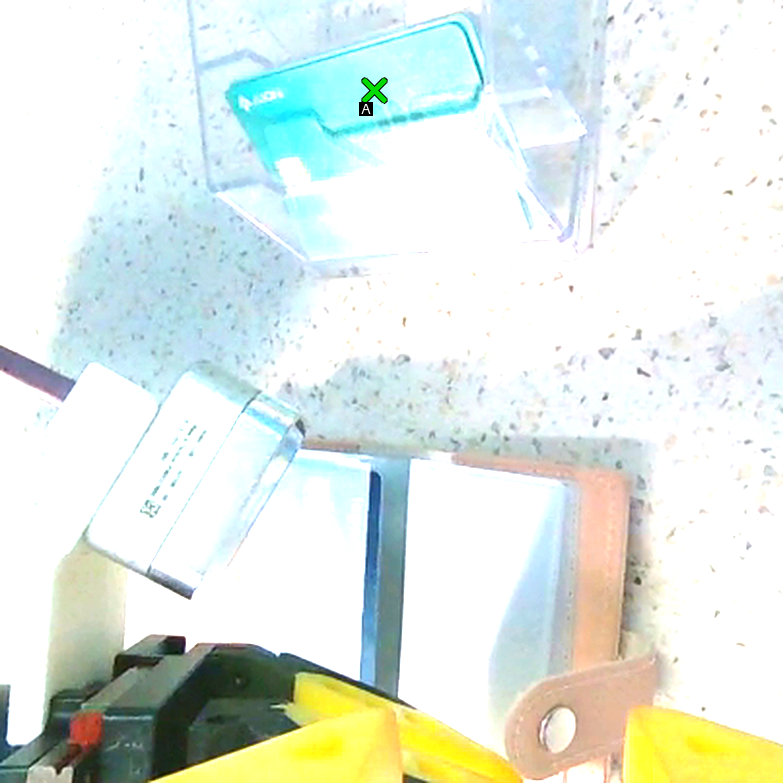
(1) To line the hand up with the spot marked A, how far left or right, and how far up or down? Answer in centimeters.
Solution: 3.5 left, then 7.2 up
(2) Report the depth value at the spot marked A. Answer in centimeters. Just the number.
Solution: 19.5
